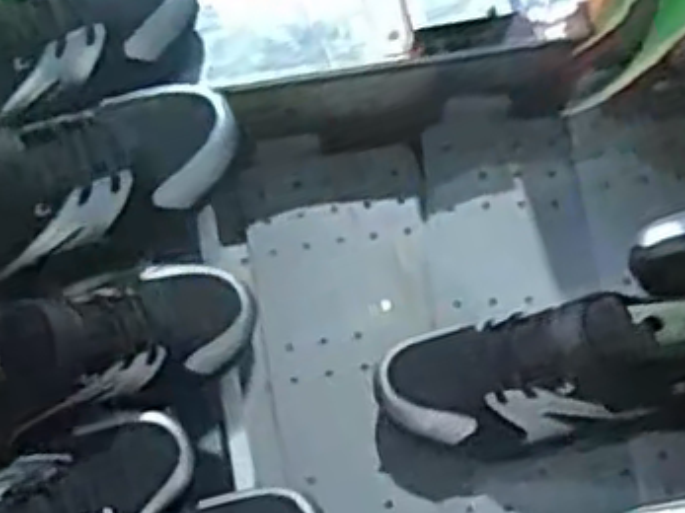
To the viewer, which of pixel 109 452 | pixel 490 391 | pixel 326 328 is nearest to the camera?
pixel 109 452

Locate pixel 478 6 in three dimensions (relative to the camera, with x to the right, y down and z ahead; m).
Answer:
(0.094, -0.175, 0.877)

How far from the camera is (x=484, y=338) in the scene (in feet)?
2.662

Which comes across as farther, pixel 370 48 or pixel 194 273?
pixel 370 48

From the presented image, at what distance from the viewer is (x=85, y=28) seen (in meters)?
0.796

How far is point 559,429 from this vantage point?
0.808m

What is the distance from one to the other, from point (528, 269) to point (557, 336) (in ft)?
0.414

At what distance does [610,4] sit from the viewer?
2.792 feet

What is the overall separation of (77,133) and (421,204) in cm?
28.0

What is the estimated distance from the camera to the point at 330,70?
895mm

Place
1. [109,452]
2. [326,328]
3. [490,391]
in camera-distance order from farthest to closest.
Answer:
[326,328], [490,391], [109,452]

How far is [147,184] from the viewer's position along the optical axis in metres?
0.784

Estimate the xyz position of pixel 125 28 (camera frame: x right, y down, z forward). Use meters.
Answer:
(-0.150, -0.156, 0.825)

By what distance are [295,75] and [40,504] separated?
375mm

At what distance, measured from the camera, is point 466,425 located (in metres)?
0.807

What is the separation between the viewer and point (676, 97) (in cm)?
94.5

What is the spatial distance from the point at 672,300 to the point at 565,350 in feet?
0.242

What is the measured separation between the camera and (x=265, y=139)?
0.921m

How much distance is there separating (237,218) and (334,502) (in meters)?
0.241

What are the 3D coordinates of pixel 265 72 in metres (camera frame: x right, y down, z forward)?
(-0.058, -0.135, 0.894)

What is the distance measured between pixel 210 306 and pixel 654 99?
0.401 metres

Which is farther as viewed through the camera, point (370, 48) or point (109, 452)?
point (370, 48)
